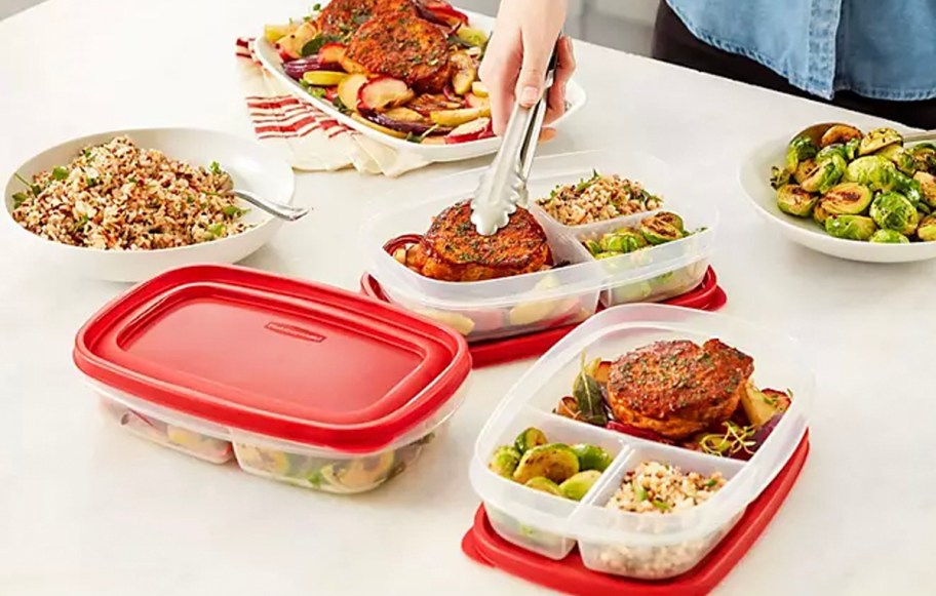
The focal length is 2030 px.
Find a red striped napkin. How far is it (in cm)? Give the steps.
Position in the image: (311, 128)
Edge pixels: (241, 79), (397, 175)
Span in the image = sqrt((397 - 241)^2 + (175 - 79)^2) = 183 px
Real span ≈ 16.0 cm
Distance = focal length * real span / span in the image = 2030 * 16.0 / 183 = 177.5 cm
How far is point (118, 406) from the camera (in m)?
1.405
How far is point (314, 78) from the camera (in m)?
1.837
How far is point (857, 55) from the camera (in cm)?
183.5
